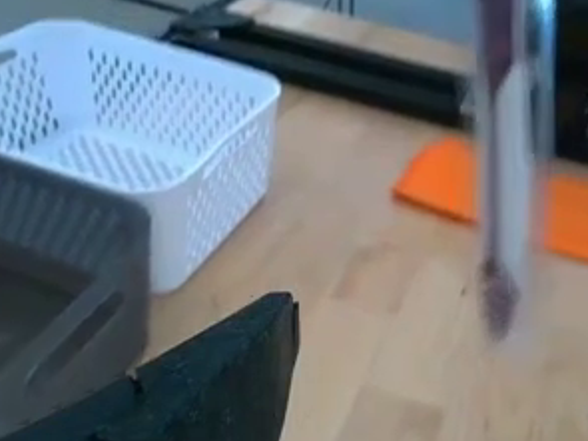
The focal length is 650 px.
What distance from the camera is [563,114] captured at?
513 millimetres

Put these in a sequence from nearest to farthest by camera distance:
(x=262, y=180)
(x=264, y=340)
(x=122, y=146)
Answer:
(x=264, y=340), (x=262, y=180), (x=122, y=146)

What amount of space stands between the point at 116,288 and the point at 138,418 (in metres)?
0.254

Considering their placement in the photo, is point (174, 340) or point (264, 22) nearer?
point (174, 340)

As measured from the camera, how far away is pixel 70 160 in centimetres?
50.7

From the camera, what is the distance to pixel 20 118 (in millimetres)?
495

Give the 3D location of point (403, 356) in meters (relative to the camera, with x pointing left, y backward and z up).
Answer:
(-0.063, -0.366, -0.077)

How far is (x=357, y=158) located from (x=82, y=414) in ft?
1.499

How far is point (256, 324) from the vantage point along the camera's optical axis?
0.308 ft

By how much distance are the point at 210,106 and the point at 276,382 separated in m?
0.396

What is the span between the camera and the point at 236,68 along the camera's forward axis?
1.475 ft

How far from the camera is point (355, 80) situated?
23.14 inches

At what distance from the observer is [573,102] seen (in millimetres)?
504

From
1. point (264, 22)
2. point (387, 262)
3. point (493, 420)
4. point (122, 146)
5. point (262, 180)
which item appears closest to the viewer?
point (493, 420)

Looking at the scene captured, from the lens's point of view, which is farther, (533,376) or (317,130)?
(317,130)

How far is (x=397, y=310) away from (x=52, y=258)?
20.6 centimetres

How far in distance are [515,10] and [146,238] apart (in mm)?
242

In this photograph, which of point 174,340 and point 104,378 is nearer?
point 104,378

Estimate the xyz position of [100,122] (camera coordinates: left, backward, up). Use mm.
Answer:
(145, -531, 76)

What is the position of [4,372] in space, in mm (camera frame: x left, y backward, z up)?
(107, -269, -57)

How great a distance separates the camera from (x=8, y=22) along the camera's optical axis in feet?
8.788

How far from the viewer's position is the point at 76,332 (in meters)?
0.296

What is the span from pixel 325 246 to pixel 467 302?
10.2cm
